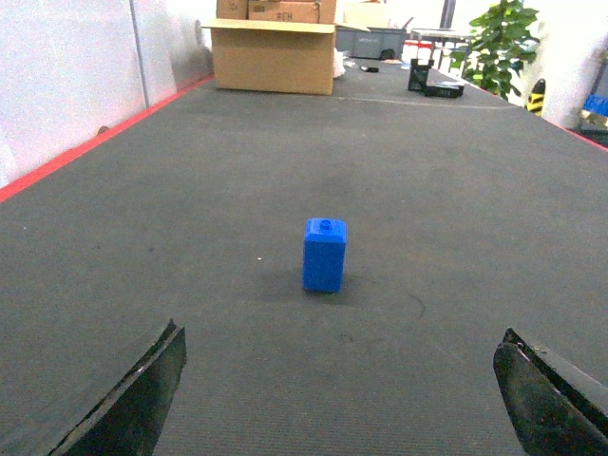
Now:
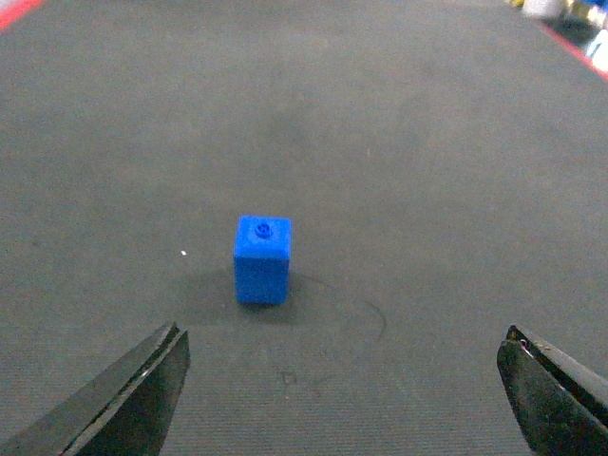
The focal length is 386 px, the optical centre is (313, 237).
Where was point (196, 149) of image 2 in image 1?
[265, 198]
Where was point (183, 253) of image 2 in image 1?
[259, 258]
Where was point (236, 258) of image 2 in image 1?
[306, 243]
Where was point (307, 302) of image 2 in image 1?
[358, 291]
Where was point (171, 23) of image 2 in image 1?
[242, 123]
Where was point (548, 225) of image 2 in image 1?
[565, 251]
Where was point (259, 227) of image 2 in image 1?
[323, 222]
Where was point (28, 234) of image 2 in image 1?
[144, 245]
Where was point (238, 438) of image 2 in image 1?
[308, 372]
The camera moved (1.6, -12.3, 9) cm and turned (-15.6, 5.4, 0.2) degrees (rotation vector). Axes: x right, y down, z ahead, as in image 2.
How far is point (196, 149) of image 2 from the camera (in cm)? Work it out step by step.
Match in image 1: (265, 198)
Lens distortion: small
Corrected for the turn = (265, 198) rotated by (15.6, -5.4, -0.2) degrees = (222, 84)
Disparity in y = 84 - 149 = -65 px
Pixels from centre = 84 - 237 = -153 px
Depth = (focal length * move down - pixels from centre * move ahead) / disparity = (386 * (-12.3) - (-153) * 9) / (-65) = (-4747.8 - (-1377)) / (-65) = -3370.8 / (-65) = 51.9 cm
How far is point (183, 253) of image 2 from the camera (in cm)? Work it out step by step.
Match in image 1: (259, 258)
Lens distortion: small
Corrected for the turn = (259, 258) rotated by (15.6, -5.4, -0.2) degrees = (219, 151)
Disparity in y = 151 - 253 = -102 px
Pixels from centre = 151 - 237 = -86 px
Depth = (focal length * move down - pixels from centre * move ahead) / disparity = (386 * (-12.3) - (-86) * 9) / (-102) = (-4747.8 - (-774)) / (-102) = -3973.8 / (-102) = 39.0 cm
